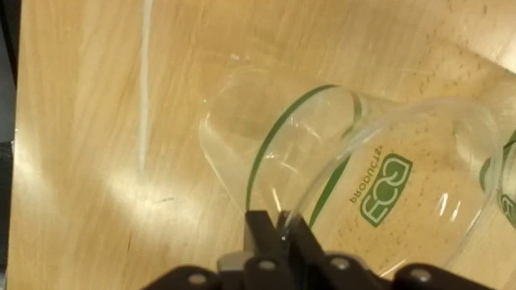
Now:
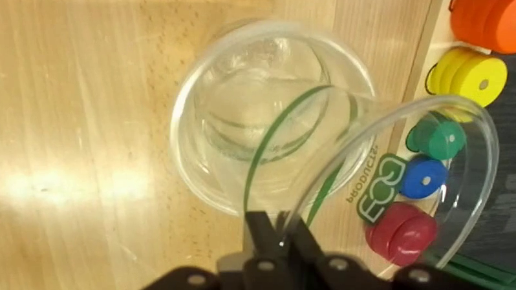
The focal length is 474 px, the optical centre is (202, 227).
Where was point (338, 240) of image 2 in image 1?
out of view
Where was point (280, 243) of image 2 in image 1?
on the gripper
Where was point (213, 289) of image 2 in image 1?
on the gripper
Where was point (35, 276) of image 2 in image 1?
hidden
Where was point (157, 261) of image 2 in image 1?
out of view
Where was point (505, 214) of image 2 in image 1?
out of view
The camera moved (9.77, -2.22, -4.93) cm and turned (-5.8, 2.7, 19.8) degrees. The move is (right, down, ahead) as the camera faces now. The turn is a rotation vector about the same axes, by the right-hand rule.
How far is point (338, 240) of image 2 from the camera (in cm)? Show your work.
Match in image 1: out of view, so can't triangulate
Depth ≈ 43.2 cm
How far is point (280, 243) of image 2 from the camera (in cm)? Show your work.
Match in image 1: it moves with the camera, so can't triangulate
Depth ≈ 14.9 cm
